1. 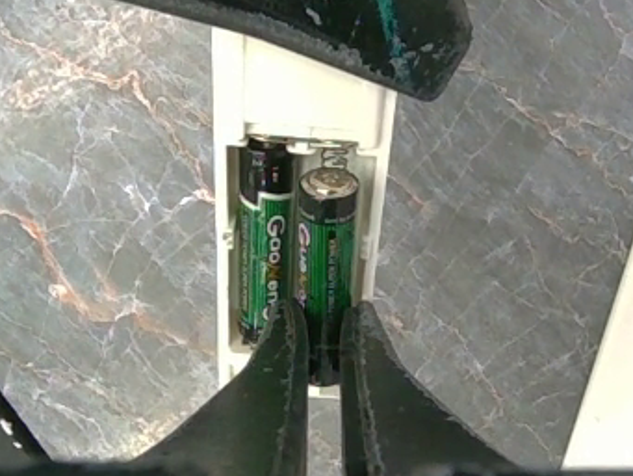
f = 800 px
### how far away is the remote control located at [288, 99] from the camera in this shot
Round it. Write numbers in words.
Thirteen centimetres.

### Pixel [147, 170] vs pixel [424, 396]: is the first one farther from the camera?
Yes.

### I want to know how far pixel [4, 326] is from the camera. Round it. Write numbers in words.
Thirty-one centimetres.

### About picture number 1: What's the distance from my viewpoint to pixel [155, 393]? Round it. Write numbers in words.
Thirty-one centimetres.

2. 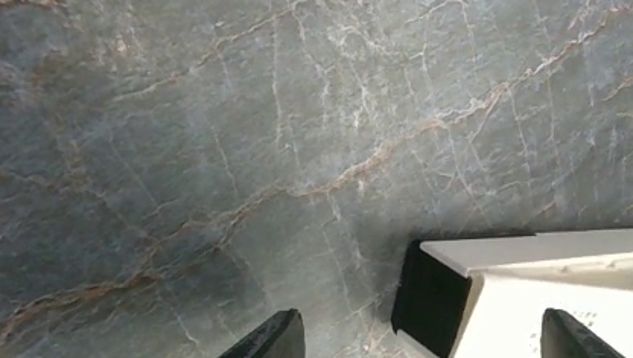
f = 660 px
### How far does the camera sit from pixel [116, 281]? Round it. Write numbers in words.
Fourteen centimetres.

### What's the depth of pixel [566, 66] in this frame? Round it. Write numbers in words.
Nineteen centimetres.

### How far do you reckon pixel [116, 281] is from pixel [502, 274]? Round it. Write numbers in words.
Nine centimetres.

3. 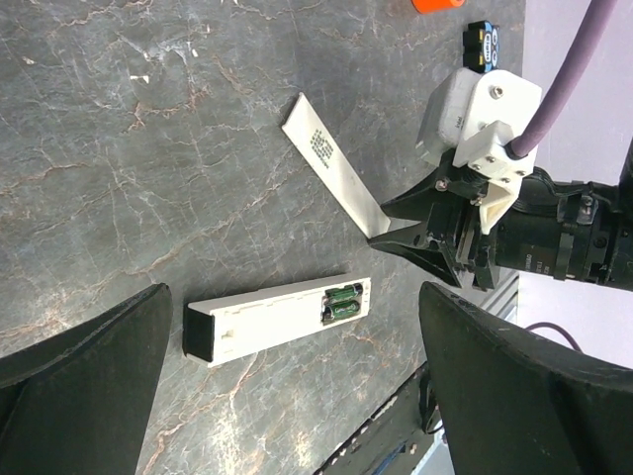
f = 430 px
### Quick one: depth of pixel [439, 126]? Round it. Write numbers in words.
Nineteen centimetres.

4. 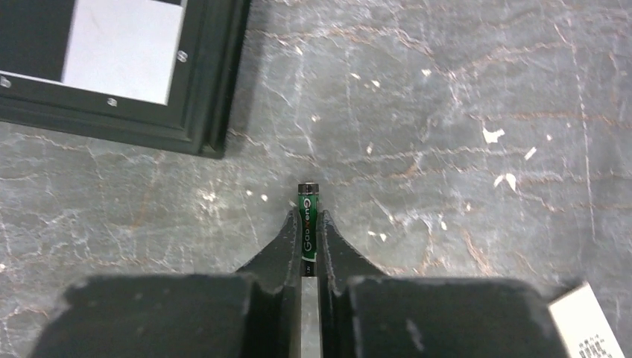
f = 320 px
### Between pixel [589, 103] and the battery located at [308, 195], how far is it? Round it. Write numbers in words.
Sixteen centimetres.

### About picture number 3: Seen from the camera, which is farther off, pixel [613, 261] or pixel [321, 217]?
Pixel [321, 217].

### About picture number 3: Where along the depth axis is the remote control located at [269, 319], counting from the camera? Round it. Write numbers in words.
Twenty-four centimetres.

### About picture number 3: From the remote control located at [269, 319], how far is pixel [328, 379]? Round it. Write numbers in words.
Twelve centimetres.

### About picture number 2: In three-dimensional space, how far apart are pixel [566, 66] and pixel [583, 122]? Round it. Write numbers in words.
Two centimetres.

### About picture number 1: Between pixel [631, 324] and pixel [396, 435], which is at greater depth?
Pixel [631, 324].

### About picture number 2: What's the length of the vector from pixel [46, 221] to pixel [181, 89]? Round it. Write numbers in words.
Three centimetres.

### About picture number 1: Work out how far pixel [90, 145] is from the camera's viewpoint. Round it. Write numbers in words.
Twenty-nine centimetres.

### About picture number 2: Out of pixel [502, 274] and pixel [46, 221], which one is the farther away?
Pixel [502, 274].

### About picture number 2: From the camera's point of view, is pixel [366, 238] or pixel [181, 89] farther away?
Pixel [366, 238].

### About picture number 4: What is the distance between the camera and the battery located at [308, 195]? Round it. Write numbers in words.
Fifteen centimetres.

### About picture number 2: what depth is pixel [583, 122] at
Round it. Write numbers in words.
Twenty centimetres.

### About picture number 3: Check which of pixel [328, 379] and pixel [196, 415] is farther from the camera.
Pixel [328, 379].

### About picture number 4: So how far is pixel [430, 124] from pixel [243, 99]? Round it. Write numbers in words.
Nine centimetres.

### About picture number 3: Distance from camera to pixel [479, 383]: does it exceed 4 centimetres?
Yes.

